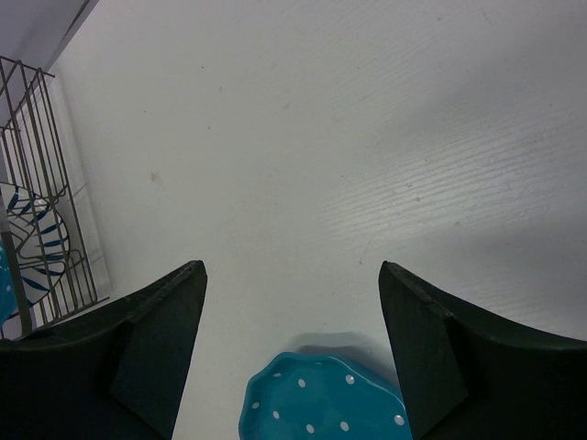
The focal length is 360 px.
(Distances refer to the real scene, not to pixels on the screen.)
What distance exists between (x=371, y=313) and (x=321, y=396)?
0.278 feet

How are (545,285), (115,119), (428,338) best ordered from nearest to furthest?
(428,338)
(545,285)
(115,119)

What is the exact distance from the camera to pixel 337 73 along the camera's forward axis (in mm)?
271

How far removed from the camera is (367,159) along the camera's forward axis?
0.262m

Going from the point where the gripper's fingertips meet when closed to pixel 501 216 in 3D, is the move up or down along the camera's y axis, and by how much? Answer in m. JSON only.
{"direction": "up", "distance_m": 0.022}

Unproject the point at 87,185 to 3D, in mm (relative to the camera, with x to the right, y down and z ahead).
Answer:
(-296, -48, 524)

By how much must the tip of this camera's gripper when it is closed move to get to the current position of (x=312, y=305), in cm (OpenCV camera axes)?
(1.8, 5.2, 15.2)

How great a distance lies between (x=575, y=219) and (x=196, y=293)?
7.84 inches

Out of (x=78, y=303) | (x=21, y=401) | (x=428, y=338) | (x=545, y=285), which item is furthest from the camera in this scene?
(x=78, y=303)

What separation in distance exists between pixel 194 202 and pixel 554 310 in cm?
31.5

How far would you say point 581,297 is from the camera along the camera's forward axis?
0.633 ft

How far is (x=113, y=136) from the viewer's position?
471mm

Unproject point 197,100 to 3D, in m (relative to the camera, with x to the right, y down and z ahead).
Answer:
(-0.094, -0.120, 0.367)

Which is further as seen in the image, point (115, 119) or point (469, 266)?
point (115, 119)

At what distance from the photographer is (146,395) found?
0.091 meters

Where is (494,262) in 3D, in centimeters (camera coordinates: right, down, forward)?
(12.4, 2.7, 21.7)

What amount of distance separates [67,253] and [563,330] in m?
0.589

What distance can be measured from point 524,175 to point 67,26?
0.616 m

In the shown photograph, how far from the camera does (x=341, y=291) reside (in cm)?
28.3

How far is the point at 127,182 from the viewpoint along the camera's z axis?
1.503 feet

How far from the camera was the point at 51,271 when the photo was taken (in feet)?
1.660

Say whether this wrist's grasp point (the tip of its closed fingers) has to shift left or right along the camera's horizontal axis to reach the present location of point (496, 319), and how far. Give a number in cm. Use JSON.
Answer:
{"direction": "right", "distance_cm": 4.9}

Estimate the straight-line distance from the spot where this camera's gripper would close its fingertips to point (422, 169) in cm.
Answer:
13.7

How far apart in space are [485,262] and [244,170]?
212mm

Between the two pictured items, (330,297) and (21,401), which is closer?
(21,401)

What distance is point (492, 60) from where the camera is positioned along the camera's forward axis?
0.689 ft

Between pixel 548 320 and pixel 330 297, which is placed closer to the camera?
pixel 548 320
